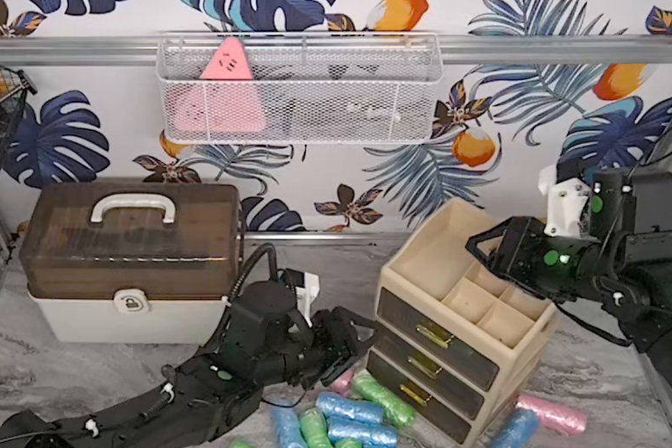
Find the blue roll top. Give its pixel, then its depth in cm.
(333, 407), 96.8 cm
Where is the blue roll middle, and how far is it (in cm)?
(370, 429), 94.2 cm
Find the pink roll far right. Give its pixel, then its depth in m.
(559, 418), 0.967 m
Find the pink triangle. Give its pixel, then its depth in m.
(227, 104), 0.910 m
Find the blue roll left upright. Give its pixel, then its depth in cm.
(286, 420), 96.4 cm
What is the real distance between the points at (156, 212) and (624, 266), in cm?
65.2
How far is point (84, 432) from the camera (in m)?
0.520
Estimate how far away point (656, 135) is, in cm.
109.0
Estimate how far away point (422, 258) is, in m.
0.895
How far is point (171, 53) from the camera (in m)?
0.936
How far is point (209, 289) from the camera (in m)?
0.984
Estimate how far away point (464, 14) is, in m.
0.938
